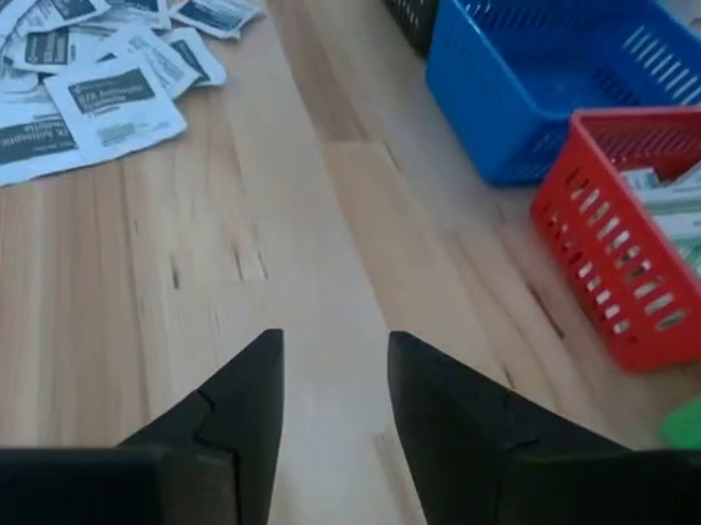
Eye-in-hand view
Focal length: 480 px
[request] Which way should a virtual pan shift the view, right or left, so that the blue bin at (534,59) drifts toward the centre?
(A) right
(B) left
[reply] (A) right
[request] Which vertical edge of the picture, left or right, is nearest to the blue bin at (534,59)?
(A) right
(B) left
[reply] (A) right
